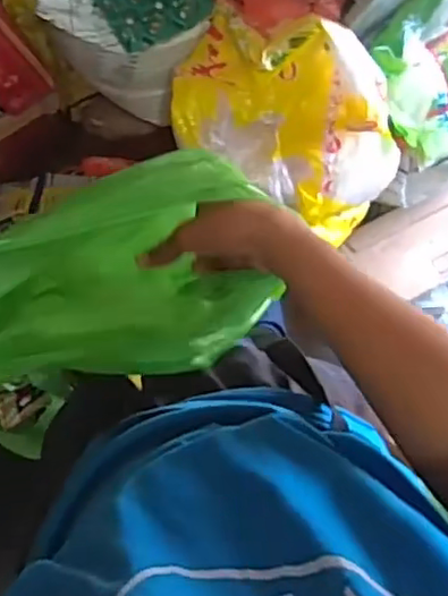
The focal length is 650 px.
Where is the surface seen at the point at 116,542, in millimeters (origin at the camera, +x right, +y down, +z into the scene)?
(-63, 133, 396)

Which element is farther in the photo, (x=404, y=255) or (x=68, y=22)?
(x=404, y=255)

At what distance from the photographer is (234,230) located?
512 mm

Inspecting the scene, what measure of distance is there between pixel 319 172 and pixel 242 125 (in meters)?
0.13

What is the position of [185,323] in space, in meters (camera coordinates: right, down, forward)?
(-0.034, 0.018, 0.561)

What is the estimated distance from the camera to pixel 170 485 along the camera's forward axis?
0.43 metres

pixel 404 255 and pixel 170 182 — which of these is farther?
pixel 404 255

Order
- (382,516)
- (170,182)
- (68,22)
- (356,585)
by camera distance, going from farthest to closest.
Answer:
(68,22)
(170,182)
(382,516)
(356,585)

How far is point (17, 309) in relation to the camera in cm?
59.9

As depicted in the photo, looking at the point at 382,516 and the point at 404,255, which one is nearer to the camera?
the point at 382,516

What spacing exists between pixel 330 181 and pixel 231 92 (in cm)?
18.5

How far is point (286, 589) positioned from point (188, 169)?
33.7 cm

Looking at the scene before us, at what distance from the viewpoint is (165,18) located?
0.80 metres

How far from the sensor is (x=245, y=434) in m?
0.46

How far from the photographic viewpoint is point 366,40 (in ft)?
3.50

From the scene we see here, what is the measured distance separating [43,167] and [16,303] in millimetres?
649

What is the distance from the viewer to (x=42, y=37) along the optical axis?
3.651 ft

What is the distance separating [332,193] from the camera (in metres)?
0.93

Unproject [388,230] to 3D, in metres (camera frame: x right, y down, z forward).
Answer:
(0.327, -0.146, 1.380)

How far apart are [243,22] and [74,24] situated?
0.760 ft

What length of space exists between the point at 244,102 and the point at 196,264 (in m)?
0.39

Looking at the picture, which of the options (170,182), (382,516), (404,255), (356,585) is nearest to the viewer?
(356,585)

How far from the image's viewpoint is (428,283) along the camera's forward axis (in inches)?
54.70
